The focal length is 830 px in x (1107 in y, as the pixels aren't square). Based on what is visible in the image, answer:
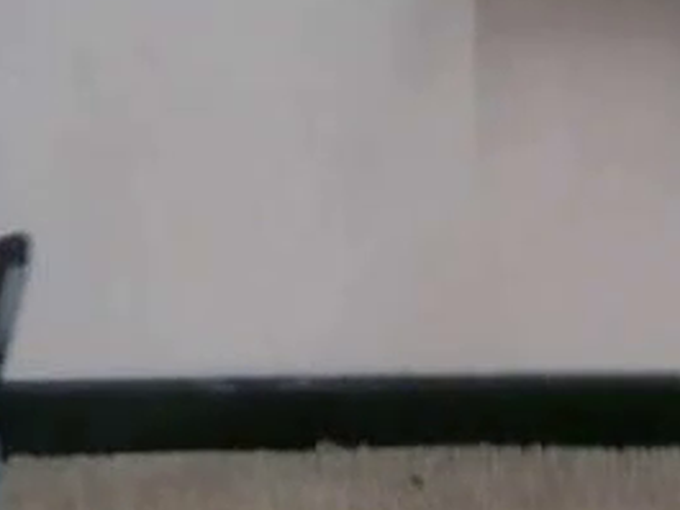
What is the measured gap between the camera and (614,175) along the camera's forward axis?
57.6 cm

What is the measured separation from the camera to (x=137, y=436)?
66.5 centimetres

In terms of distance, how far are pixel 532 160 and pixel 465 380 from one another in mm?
145

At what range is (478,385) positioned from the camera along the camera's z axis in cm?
64.4

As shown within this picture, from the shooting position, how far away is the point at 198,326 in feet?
2.084

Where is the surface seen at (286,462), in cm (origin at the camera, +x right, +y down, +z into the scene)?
(-4.3, 12.3, 65.8)

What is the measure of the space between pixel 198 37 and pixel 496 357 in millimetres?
285

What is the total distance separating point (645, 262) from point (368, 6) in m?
0.246

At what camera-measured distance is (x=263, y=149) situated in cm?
57.7

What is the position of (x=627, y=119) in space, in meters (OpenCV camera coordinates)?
(0.193, -0.068, 0.559)

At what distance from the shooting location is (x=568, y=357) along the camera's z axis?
0.635 metres

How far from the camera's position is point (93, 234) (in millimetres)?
607

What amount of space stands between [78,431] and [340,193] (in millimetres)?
264

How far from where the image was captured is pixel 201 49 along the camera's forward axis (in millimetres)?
551

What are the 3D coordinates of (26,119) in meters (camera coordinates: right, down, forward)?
(-0.218, -0.071, 0.573)

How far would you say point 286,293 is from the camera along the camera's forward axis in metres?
0.620

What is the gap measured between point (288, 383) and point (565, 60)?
0.901ft

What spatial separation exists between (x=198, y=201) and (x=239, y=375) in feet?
0.385
